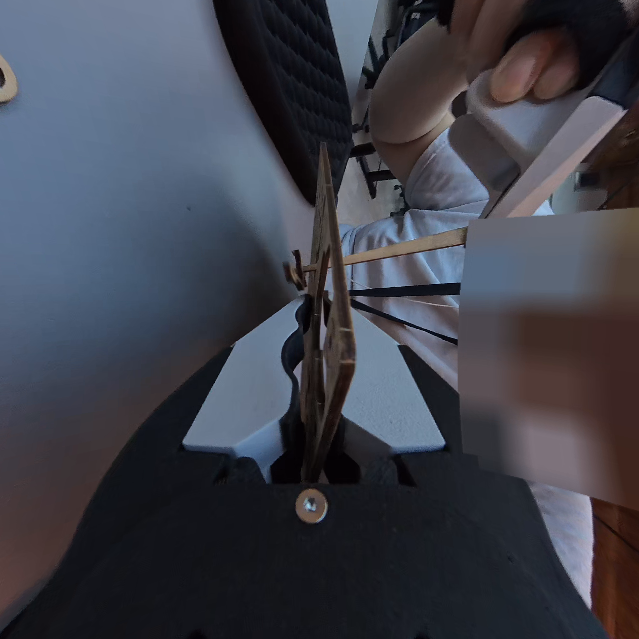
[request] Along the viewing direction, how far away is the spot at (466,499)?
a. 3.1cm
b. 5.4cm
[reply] b
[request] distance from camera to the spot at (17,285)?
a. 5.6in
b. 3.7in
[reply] b
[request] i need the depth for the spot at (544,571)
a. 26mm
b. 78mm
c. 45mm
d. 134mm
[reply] c
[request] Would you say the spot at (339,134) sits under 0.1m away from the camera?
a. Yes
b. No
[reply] b
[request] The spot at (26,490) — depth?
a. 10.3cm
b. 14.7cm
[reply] a
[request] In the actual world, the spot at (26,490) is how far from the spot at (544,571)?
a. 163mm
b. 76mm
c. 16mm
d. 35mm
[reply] a
